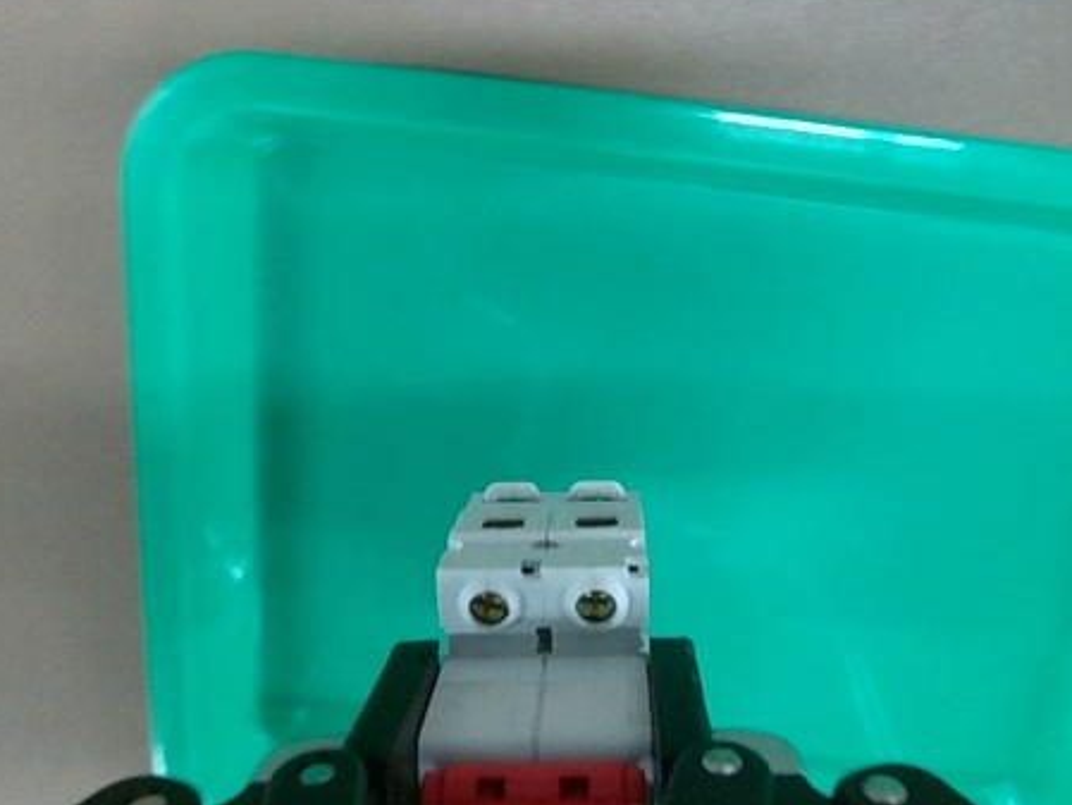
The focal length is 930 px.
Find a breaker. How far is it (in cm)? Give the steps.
Location: (536, 748)
Edges: (430, 701), (650, 701)
Size in the image = 650 - 430 = 220 px
Actual size: about 3.3 cm
Distance from the camera = focal length * actual size / size in the image = 930 * 3.3 / 220 = 13.9 cm
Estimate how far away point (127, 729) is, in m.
0.328
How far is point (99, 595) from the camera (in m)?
0.310
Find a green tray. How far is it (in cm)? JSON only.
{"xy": [975, 421], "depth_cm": 28.1}
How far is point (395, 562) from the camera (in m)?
0.303
